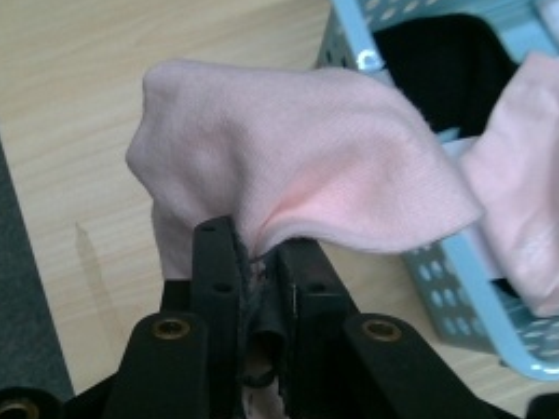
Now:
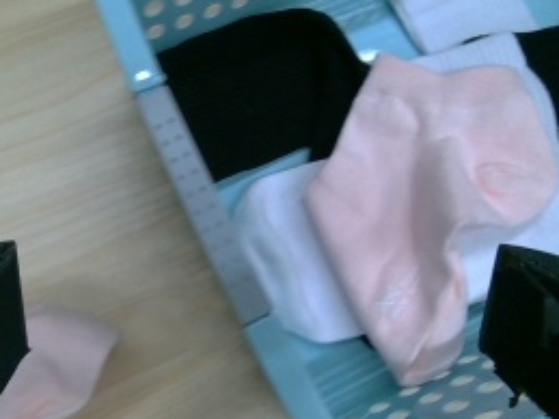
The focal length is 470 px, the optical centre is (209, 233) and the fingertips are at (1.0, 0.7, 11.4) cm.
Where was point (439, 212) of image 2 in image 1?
out of view
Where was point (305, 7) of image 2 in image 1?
[462, 11]
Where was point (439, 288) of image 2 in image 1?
out of view
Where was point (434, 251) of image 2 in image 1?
out of view
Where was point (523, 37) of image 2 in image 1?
out of view
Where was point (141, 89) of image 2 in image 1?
[368, 70]
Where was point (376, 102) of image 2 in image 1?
[524, 91]
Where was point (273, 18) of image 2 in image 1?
[434, 21]
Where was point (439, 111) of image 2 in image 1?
out of view
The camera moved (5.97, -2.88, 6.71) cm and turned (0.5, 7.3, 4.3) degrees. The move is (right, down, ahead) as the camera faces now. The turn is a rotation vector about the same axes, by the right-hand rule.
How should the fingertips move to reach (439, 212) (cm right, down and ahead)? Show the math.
Match in image 1: out of view, so can't triangulate
Depth by eye ≈ 19.3 cm
Right of the camera = (x - centre x) · depth / focal length = (439 - 209) · 19.3 / 470 = 9.4 cm
Down from the camera = (y - centre y) · depth / focal length = (212 - 233) · 19.3 / 470 = -0.9 cm
From the fingertips = (right, down, depth) - fingertips = (9.4, -0.9, 19.3) - (1.0, 0.7, 11.4) = (8.4, -1.6, 7.9) cm
Would the fingertips close on that exact spot? no
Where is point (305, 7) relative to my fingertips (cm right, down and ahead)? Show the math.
Match in image 1: (462, 11)
Lens distortion: small
Corrected for the turn = (462, 11) rotated by (-0.5, -7.3, -4.3) degrees = (373, 13)
Parallax in x = 373 - 305 = 68 px
Pixels from centre = 373 - 209 = 164 px
Depth = (focal length · move right - pixels from centre · move ahead) / parallax = (470 · 5.97 - 164 · 6.71) / 68 = (2805.9 - 1100.44) / 68 = 1705.46 / 68 = 25.1 cm
Right of the camera = (x - centre x) · depth / focal length = (305 - 209) · 25.1 / 470 = 5.1 cm
Down from the camera = (y - centre y) · depth / focal length = (7 - 233) · 25.1 / 470 = -12.1 cm
From the fingertips = (right, down, depth) - fingertips = (5.1, -12.1, 25.1) - (1.0, 0.7, 11.4) = (4.1, -12.8, 13.7) cm
Would the fingertips close on that exact spot? no
